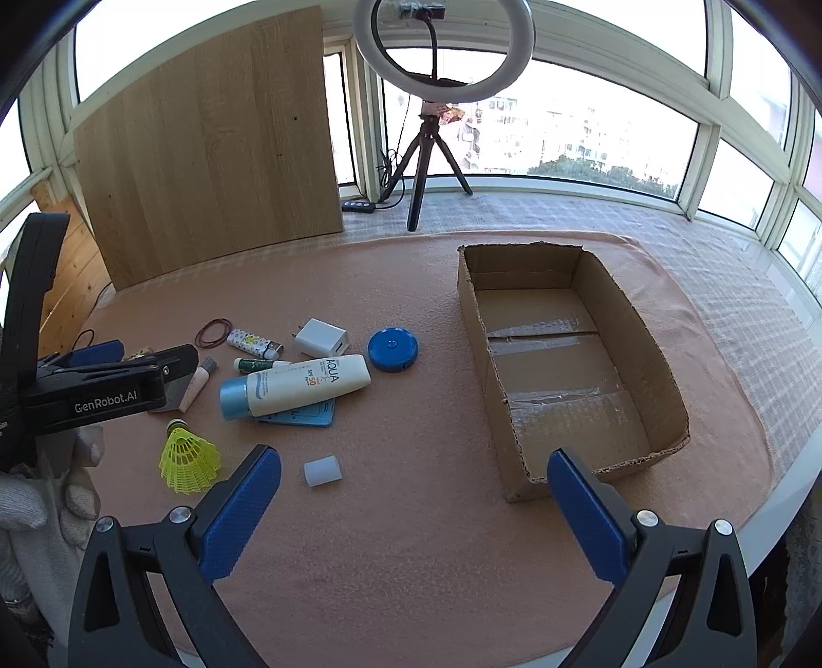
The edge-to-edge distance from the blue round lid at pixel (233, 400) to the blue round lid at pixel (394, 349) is 12.0 centimetres.
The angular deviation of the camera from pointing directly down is 42°.
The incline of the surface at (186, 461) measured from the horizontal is 54°.
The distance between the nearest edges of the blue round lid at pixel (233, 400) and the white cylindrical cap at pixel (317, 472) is 6.9 centimetres.
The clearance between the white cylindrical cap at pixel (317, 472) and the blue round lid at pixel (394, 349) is 9.8 centimetres.
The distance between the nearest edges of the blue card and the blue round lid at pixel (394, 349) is 5.3 centimetres.
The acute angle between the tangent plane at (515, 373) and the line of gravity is 89°.
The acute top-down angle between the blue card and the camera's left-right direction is 16°.
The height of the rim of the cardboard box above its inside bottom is 6.0 centimetres.
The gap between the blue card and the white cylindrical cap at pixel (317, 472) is 3.6 centimetres.
